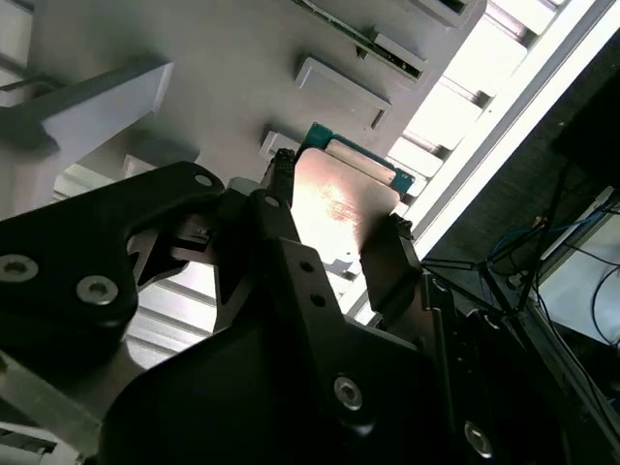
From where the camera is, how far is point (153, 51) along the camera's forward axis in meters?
0.22

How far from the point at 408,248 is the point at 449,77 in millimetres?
147

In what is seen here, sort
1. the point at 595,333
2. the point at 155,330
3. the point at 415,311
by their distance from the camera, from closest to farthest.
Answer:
the point at 415,311
the point at 155,330
the point at 595,333

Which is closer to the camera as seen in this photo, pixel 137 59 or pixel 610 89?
pixel 137 59

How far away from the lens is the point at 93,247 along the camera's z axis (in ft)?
0.23

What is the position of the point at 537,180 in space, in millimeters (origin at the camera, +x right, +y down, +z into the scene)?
(695, -152, 1158)

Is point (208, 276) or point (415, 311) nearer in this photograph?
point (415, 311)

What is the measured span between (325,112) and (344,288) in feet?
0.49

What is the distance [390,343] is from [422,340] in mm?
13

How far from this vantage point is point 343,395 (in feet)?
0.20

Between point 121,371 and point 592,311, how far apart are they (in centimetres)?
156.4

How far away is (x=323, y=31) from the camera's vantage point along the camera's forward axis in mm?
214

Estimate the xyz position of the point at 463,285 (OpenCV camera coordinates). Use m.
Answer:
(0.507, 0.179, 1.253)

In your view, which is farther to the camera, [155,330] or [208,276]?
[155,330]

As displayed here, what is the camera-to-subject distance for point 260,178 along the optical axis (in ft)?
0.86

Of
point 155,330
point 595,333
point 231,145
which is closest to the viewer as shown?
point 231,145

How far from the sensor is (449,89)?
23.5 centimetres

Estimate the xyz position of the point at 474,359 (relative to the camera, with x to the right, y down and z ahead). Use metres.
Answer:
(0.038, 0.029, 0.087)

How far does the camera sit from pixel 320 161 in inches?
5.41

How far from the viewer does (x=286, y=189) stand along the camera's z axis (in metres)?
0.12

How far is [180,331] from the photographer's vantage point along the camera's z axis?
1.147 feet

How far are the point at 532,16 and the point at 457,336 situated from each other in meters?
0.21

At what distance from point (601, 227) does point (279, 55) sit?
1.22m
